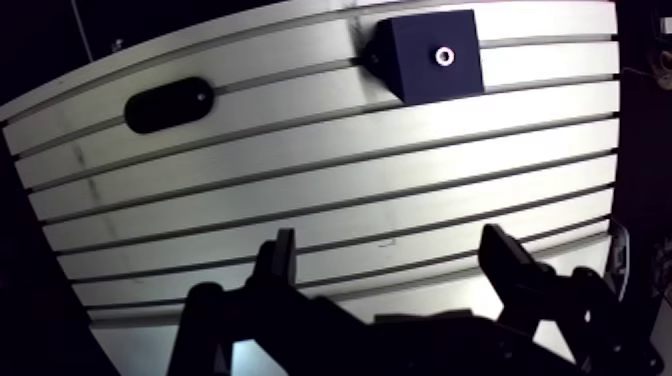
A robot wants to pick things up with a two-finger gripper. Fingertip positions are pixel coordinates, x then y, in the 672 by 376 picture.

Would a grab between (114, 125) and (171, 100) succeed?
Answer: No

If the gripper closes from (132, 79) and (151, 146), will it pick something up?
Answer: Yes

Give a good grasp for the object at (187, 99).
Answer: [[131, 86], [163, 139]]

